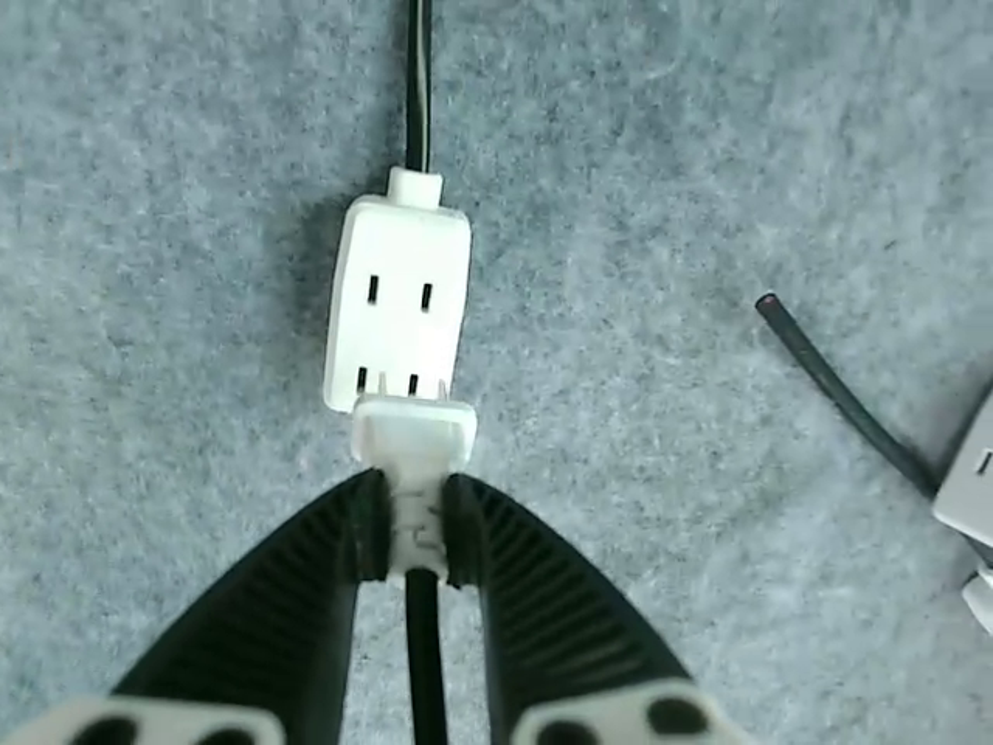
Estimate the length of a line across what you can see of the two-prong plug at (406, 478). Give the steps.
Real span ≈ 3.4 cm
Edges: (395, 575), (417, 398)
Span in the image = √((417 - 395)² + (575 - 398)²) = 178 px
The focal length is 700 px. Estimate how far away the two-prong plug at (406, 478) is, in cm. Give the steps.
Depth = focal length × real span / span in the image = 700 × 3.4 / 178 = 13.4 cm
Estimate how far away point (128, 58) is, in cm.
16.5
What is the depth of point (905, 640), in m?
0.264
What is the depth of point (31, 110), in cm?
16.6
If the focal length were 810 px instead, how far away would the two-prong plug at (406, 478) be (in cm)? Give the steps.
Depth = focal length × real span / span in the image = 810 × 3.4 / 178 = 15.5 cm
